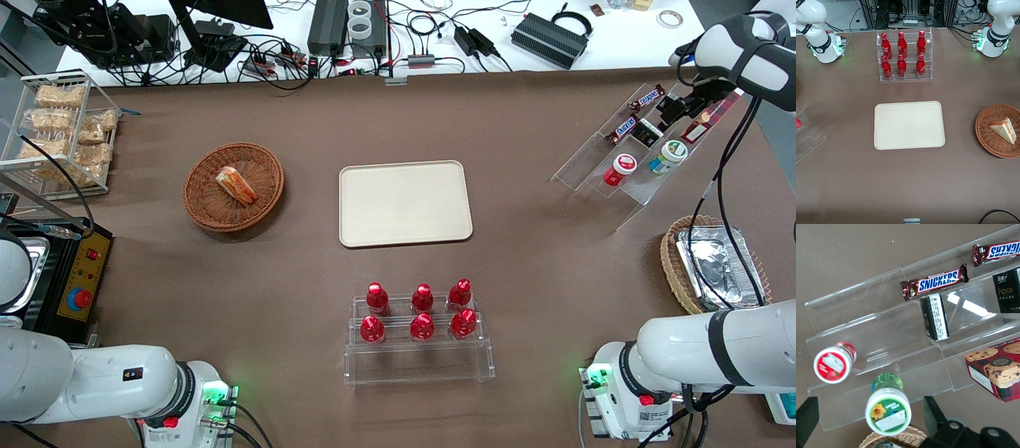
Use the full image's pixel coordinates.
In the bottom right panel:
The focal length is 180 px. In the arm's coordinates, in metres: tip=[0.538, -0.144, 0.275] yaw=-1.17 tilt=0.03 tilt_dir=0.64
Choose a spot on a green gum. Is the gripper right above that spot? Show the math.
Green gum: at (888, 409)
Where the gripper would land: (880, 347)
Offset right in the picture ≈ 0.014 m
Offset up in the picture ≈ -0.038 m
Picture right, in the arm's axes = (cos(yaw), sin(yaw)) = (cos(-1.17), sin(-1.17)) = (0.390, -0.921)
Picture up, in the arm's axes = (-sin(yaw), cos(yaw)) = (0.921, 0.390)
Move = offset right · picture right + offset up · picture up = 0.014 · (0.390, -0.921) + (-0.038) · (0.921, 0.390) = (-0.030, -0.028) m
Target = tip + move = (0.538, -0.144) + (-0.030, -0.028) = (0.508, -0.172) m
Length of the move = √((-0.030)² + (-0.028)²) = 0.041 m
Lined up (within 0.02 m)? 0.041 ≥ 0.02, so no
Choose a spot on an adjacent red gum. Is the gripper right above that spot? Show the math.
Adjacent red gum: at (835, 362)
Where the gripper would land: (880, 347)
Offset right in the picture ≈ -0.062 m
Offset up in the picture ≈ 0.005 m, after correcting for the viewing angle (in raw pixels, the point is below the landing spot)
Picture right, in the arm's axes = (cos(yaw), sin(yaw)) = (cos(-1.17), sin(-1.17)) = (0.390, -0.921)
Picture up, in the arm's axes = (-sin(yaw), cos(yaw)) = (0.921, 0.390)
Move = offset right · picture right + offset up · picture up = -0.062 · (0.390, -0.921) + 0.005 · (0.921, 0.390) = (-0.020, 0.059) m
Target = tip + move = (0.538, -0.144) + (-0.020, 0.059) = (0.518, -0.085) m
Length of the move = √((-0.020)² + 0.059²) = 0.062 m
Lined up (within 0.02 m)? 0.062 ≥ 0.02, so no
